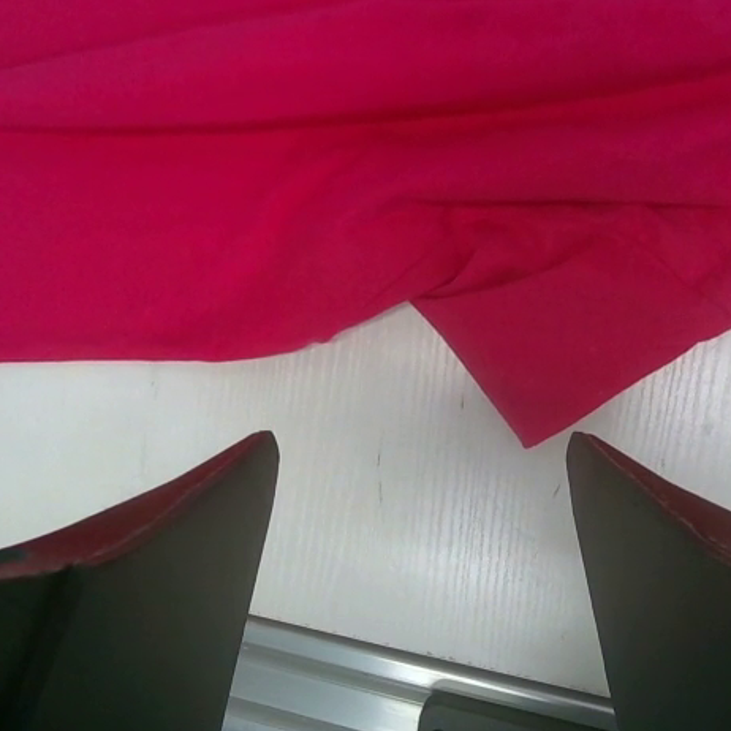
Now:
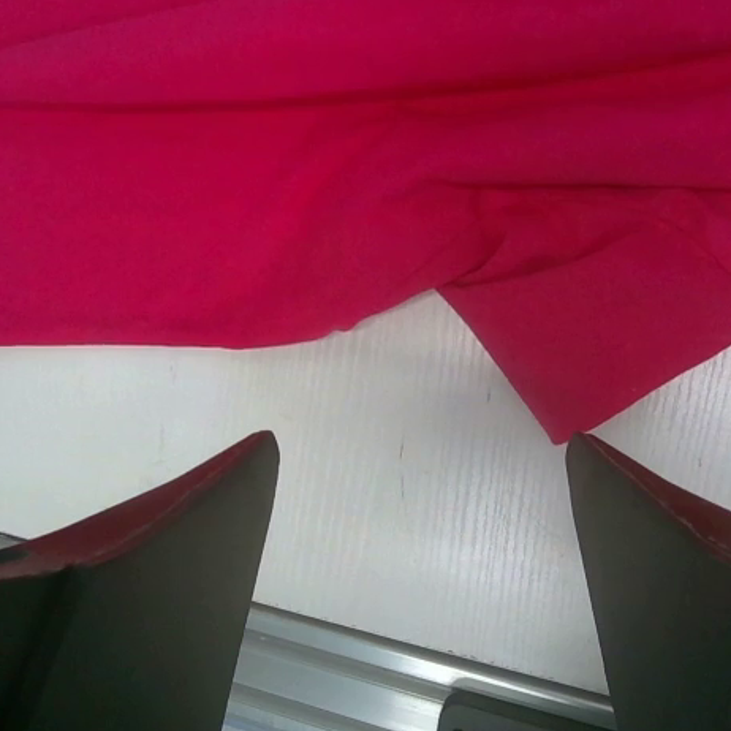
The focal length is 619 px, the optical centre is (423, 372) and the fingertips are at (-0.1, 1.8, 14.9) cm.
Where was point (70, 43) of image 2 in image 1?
[56, 69]
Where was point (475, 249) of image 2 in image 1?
[446, 263]
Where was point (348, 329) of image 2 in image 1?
[326, 341]
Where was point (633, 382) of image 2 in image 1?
[599, 386]
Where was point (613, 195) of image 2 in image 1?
[575, 211]
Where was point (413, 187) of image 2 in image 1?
[387, 205]
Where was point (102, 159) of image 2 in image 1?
[85, 179]
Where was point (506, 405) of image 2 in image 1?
[478, 412]
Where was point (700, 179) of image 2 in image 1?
[655, 195]
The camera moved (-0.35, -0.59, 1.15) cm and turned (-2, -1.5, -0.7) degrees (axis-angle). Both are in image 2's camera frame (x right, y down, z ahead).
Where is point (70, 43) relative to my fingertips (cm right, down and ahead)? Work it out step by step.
In image 1: (56, 69)
Lens distortion: small
Corrected for the turn = (56, 69) rotated by (2, 1.5, 0.7) degrees = (75, 42)
Parallax in x = 75 - 70 = 5 px, too small to triangulate
Depth by eye ≈ 28.0 cm
Right of the camera ≈ -16.2 cm
Down from the camera ≈ -15.1 cm
Offset = (right, down, depth) - fingertips = (-16.2, -15.1, 28.0) - (-0.1, 1.8, 14.9) = (-16.1, -16.9, 13.1) cm
Between the fingers? no
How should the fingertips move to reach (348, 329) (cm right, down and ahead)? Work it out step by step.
In image 1: (326, 341)
Lens distortion: small
Corrected for the turn = (326, 341) rotated by (2, 1.5, 0.7) degrees = (343, 318)
Parallax in y = 318 - 329 = -11 px
Pixels from centre = 318 - 372 = -54 px
Depth = (focal length * move down - pixels from centre * move ahead) / parallax = (619 * (-0.59) - (-54) * 1.15) / (-11) = (-365.21 - (-62.1)) / (-11) = -303.11 / (-11) = 27.6 cm
Right of the camera = (x - centre x) * depth / focal length = (348 - 423) * 27.6 / 619 = -3.3 cm
Down from the camera = (y - centre y) * depth / focal length = (329 - 372) * 27.6 / 619 = -1.9 cm
Offset = (right, down, depth) - fingertips = (-3.3, -1.9, 27.6) - (-0.1, 1.8, 14.9) = (-3.2, -3.7, 12.7) cm
Between the fingers? no
